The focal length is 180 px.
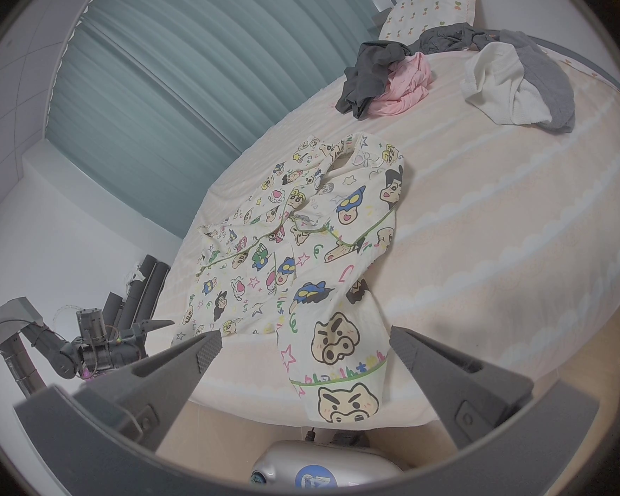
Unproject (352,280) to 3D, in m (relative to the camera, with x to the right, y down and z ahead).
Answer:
(0.041, 0.031, 0.172)

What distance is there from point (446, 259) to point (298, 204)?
25.3 centimetres

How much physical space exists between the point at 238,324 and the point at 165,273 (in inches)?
93.29

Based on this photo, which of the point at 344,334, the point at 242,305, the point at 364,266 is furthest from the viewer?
the point at 242,305

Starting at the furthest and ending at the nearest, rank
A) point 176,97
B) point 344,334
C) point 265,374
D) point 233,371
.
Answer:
point 176,97, point 233,371, point 265,374, point 344,334

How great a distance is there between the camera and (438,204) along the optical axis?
185 mm

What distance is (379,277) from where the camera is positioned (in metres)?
0.191

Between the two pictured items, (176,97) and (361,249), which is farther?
(176,97)

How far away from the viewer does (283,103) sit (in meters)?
1.228

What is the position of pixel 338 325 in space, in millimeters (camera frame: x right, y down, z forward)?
(25, 67, 151)

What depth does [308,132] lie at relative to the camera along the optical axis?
0.570 meters

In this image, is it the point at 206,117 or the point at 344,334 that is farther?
the point at 206,117

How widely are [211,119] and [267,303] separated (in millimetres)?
1734

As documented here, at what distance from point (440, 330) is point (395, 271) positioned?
74 mm

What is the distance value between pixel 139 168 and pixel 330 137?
2.183m

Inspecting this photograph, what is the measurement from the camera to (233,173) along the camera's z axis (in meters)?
1.017

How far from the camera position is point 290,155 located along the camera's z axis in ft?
1.768

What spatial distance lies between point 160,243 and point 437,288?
9.149ft

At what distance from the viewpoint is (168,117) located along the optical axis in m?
1.111

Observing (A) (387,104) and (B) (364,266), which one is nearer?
(B) (364,266)

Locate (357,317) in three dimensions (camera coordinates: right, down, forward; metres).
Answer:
(0.043, 0.063, 0.158)

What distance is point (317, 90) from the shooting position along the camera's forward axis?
46.07 inches

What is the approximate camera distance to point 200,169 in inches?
62.37
